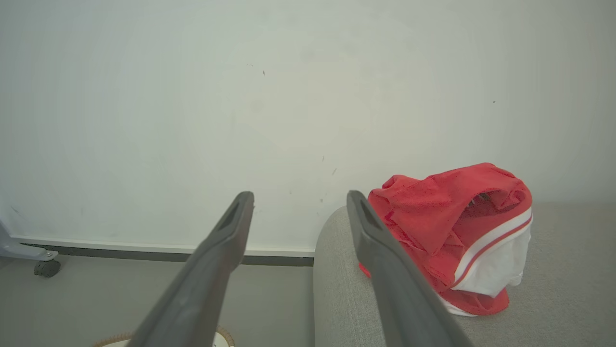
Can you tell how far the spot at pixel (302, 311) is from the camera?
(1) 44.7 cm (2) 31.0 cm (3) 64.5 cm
(3) 64.5 cm
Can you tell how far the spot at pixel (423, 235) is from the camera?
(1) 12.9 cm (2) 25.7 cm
(2) 25.7 cm
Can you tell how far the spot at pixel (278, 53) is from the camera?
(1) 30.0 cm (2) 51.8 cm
(2) 51.8 cm
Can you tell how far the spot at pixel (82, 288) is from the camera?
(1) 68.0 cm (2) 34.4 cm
(1) 68.0 cm
